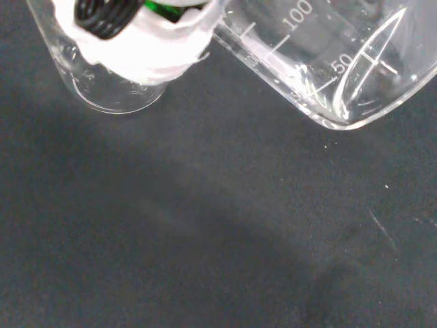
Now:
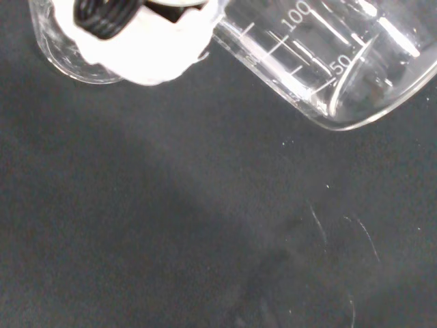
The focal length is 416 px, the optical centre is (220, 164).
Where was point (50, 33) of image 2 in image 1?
[65, 63]
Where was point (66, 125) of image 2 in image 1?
[96, 156]
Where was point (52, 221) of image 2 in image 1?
[87, 250]
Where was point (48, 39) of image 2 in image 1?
[68, 73]
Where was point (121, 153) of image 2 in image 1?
[152, 176]
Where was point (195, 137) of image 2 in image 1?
[227, 151]
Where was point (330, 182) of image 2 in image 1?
[388, 181]
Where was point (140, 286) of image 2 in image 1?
[183, 314]
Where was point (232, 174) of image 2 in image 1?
[271, 185]
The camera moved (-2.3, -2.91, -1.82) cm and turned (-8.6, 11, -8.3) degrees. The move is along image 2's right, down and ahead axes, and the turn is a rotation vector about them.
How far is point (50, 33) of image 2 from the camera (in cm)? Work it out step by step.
In image 1: (65, 63)
Lens distortion: small
Corrected for the turn = (65, 63) rotated by (8.6, -11, 8.3) degrees = (-22, -52)
Disparity in y = -52 − 33 = -85 px
Pixels from centre = -52 − 164 = -216 px
Depth = (focal length × move down − pixels from centre × move ahead) ÷ disparity = (416 × (-2.91) − (-216) × (-1.82)) ÷ (-85) = (-1210.56 − 393.12) ÷ (-85) = -1603.68 ÷ (-85) = 18.9 cm
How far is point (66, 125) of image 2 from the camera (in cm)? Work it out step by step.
In image 1: (96, 156)
Lens distortion: small
Corrected for the turn = (96, 156) rotated by (8.6, -11, 8.3) degrees = (7, 64)
Disparity in y = 64 − 125 = -61 px
Pixels from centre = 64 − 164 = -100 px
Depth = (focal length × move down − pixels from centre × move ahead) ÷ disparity = (416 × (-2.91) − (-100) × (-1.82)) ÷ (-61) = (-1210.56 − 182) ÷ (-61) = -1392.56 ÷ (-61) = 22.8 cm
